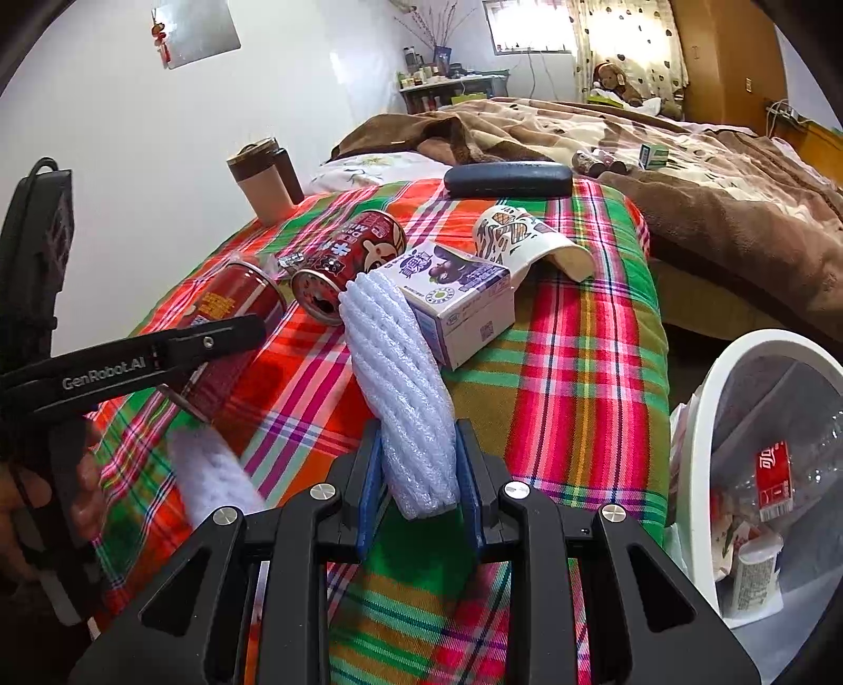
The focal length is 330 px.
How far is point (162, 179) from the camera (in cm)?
80.4
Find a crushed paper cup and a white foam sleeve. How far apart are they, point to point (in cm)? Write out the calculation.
Crushed paper cup: pixel (510, 236), depth ≈ 18.9 cm
White foam sleeve: pixel (396, 372), depth ≈ 11.8 cm
Gap across the image ≈ 10.4 cm
Depth gap = 18.9 − 11.8 = 7.1 cm
Distance = √(gap across the image² + depth gap²) = √(10.4² + 7.1²) = 12.6 cm
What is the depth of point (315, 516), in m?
0.068
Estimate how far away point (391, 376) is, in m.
0.118
